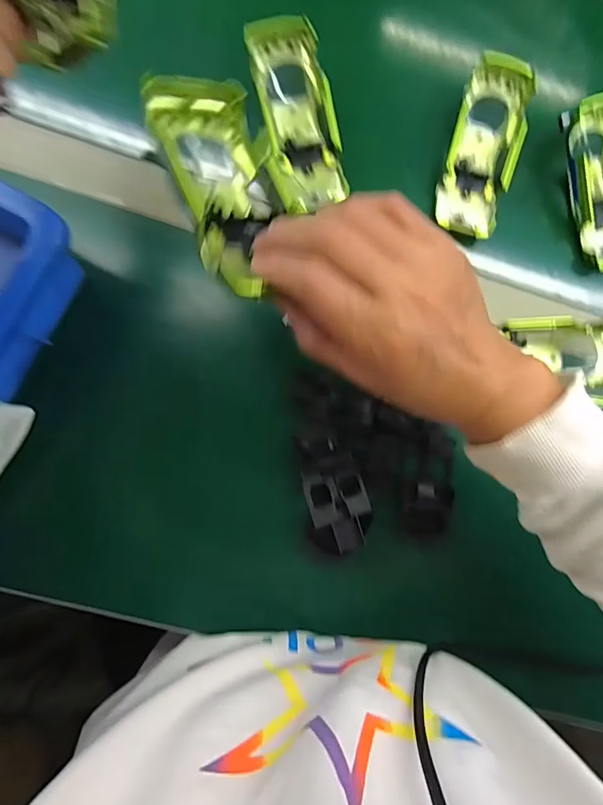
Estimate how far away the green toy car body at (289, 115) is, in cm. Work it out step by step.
Opposite edges: (276, 16), (311, 213)
Actual size ≈ 16.1 cm
Apparent size = √((311 − 276)² + (213 − 16)²) = 200 px
Focal length ≈ 440 px
Depth = focal length × actual size ÷ apparent size = 440 × 16.1 ÷ 200 = 35.4 cm
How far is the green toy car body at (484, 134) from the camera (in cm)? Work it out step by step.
Opposite edges: (511, 55), (459, 236)
Actual size ≈ 16.0 cm
Apparent size = √((511 − 459)² + (236 − 55)²) = 188 px
Depth = focal length × actual size ÷ apparent size = 440 × 16.0 ÷ 188 = 37.4 cm
